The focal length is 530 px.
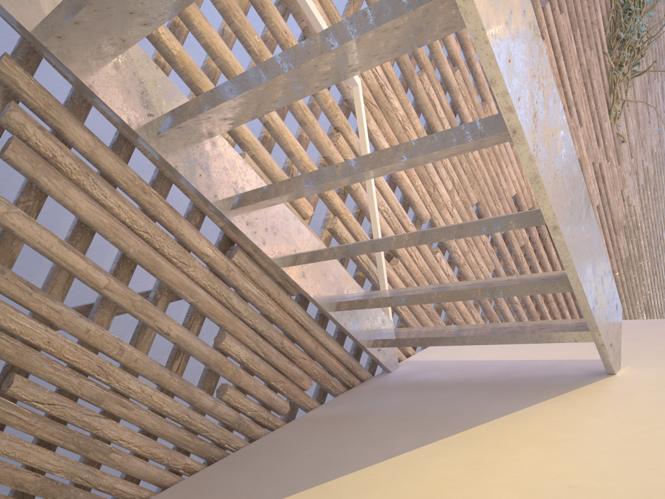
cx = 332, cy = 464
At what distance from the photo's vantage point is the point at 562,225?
714 mm

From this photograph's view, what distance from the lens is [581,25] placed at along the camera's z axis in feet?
7.39

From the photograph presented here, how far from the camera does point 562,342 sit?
990 millimetres

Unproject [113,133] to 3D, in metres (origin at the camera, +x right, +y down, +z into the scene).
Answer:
(-0.98, -1.49, 2.41)

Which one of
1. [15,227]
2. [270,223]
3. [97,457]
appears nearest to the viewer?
[15,227]

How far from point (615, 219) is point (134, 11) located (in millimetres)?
3099

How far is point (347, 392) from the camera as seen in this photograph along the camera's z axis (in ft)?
4.13

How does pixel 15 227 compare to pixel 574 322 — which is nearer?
pixel 15 227

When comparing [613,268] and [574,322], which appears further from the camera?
[613,268]

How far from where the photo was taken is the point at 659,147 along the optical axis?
369 cm

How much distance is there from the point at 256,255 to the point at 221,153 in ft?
0.59

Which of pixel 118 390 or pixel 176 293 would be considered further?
pixel 176 293

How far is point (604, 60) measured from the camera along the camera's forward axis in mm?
2575

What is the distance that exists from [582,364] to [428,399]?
34 centimetres

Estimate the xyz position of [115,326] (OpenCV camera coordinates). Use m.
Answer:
(-1.03, -0.66, 2.54)

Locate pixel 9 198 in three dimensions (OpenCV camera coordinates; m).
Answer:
(-1.31, -1.08, 2.17)

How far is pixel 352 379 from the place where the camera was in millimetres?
1286

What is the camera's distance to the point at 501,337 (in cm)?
106

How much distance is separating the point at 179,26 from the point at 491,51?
667 millimetres

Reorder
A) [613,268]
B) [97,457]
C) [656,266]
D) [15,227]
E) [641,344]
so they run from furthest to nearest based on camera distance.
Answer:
[656,266], [613,268], [641,344], [97,457], [15,227]

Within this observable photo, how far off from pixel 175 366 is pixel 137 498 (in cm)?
26

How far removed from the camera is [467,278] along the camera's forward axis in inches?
67.7

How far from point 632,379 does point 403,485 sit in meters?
0.54
